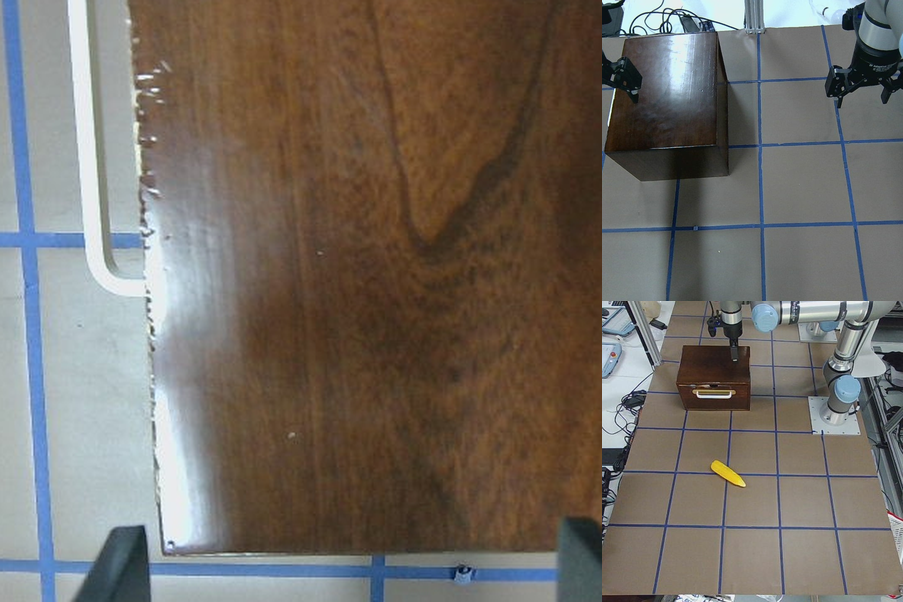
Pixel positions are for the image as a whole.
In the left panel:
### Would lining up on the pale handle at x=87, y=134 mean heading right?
no

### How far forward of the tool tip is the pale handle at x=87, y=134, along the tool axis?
13.4 centimeters

